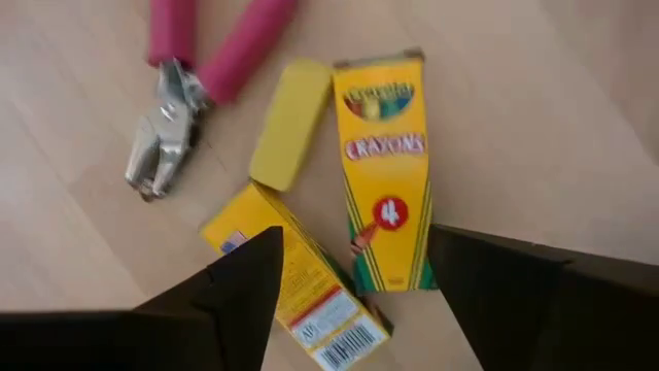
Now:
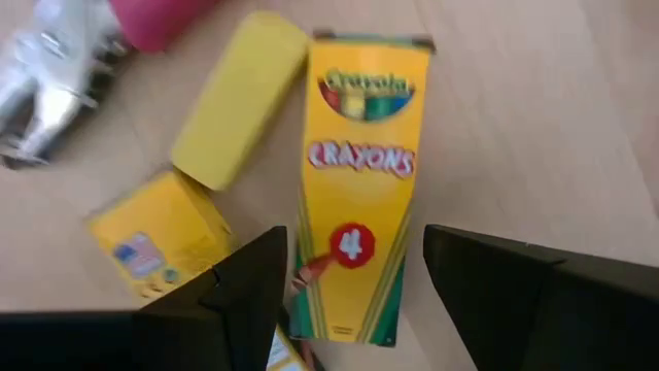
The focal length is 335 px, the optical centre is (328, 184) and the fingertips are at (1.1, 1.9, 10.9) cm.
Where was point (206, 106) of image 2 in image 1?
[268, 134]
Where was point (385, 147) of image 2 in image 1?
[400, 135]
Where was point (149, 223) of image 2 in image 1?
[241, 222]
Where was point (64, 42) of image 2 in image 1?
[171, 110]
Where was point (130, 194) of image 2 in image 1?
[226, 203]
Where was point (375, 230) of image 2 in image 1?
[405, 198]
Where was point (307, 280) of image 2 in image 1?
[361, 246]
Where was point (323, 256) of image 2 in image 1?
[370, 225]
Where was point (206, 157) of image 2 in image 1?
[274, 168]
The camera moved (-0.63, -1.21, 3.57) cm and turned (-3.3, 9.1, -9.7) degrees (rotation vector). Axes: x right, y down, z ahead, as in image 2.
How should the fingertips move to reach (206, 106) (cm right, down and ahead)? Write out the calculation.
In image 1: (268, 134)
Lens distortion: small
With the camera's turn undone = (268, 134) rotated by (3.3, -9.1, 9.7) degrees = (222, 97)
Parallax in x = 222 - 206 = 16 px
Pixels from centre = 222 - 328 = -106 px
Depth = (focal length * move right - pixels from centre * move ahead) / parallax = (335 * (-0.63) - (-106) * 3.57) / 16 = (-211.05 - (-378.42)) / 16 = 167.37 / 16 = 10.5 cm
Right of the camera = (x - centre x) * depth / focal length = (206 - 328) * 10.5 / 335 = -3.8 cm
Down from the camera = (y - centre y) * depth / focal length = (106 - 184) * 10.5 / 335 = -2.4 cm
Offset = (right, down, depth) - fingertips = (-3.8, -2.4, 10.5) - (1.1, 1.9, 10.9) = (-4.9, -4.3, -0.4) cm
Between the fingers? no
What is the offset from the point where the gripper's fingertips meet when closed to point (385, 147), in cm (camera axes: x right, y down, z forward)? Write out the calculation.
In image 1: (400, 135)
Lens distortion: small
With the camera's turn undone = (400, 135) rotated by (3.3, -9.1, 9.7) degrees = (355, 125)
Parallax in x = 355 - 385 = -30 px
Pixels from centre = 355 - 328 = 27 px
Depth = (focal length * move right - pixels from centre * move ahead) / parallax = (335 * (-0.63) - 27 * 3.57) / (-30) = (-211.05 - 96.39) / (-30) = -307.44 / (-30) = 10.2 cm
Right of the camera = (x - centre x) * depth / focal length = (385 - 328) * 10.2 / 335 = 1.7 cm
Down from the camera = (y - centre y) * depth / focal length = (147 - 184) * 10.2 / 335 = -1.1 cm
Offset = (right, down, depth) - fingertips = (1.7, -1.1, 10.2) - (1.1, 1.9, 10.9) = (0.6, -3.0, -0.7) cm
Between the fingers? no
